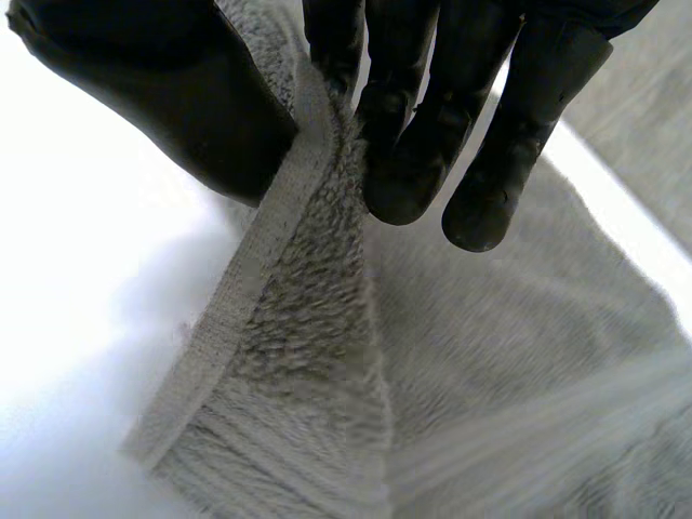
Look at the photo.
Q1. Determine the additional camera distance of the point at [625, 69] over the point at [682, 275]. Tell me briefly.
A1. That's about 76mm.

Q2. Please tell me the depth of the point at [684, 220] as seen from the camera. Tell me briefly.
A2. 499mm from the camera.

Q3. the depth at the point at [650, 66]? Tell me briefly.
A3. Looks like 513mm.

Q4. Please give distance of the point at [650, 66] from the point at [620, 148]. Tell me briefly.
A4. Around 99mm.

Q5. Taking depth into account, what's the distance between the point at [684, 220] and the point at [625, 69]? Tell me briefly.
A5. It comes to 201mm.

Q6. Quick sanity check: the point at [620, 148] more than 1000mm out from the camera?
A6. no

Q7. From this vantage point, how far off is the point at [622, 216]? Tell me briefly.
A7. 477mm, roughly.

